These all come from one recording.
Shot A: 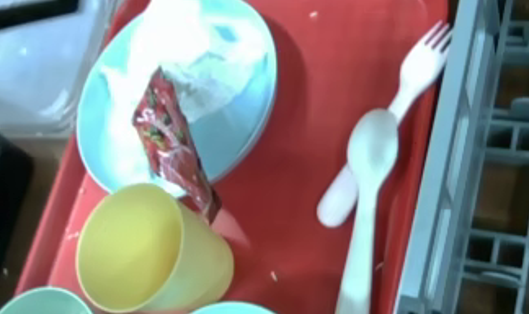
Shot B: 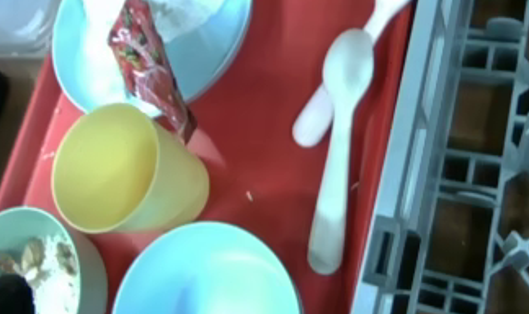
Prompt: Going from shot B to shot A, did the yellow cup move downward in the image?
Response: yes

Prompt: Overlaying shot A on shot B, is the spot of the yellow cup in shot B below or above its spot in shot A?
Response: above

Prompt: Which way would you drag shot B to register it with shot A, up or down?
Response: down

